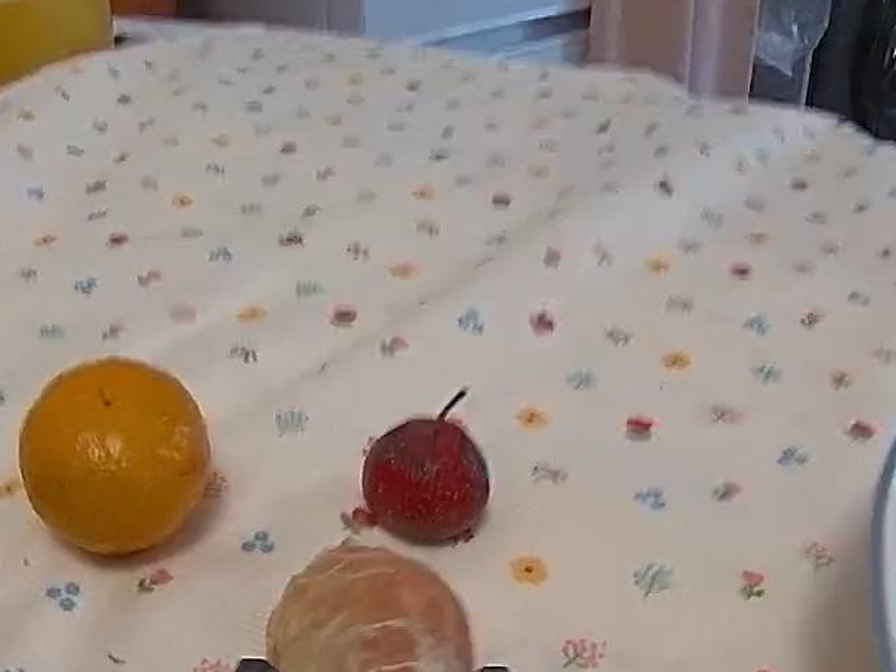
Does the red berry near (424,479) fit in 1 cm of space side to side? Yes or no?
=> No
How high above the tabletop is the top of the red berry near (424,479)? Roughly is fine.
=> 2 cm
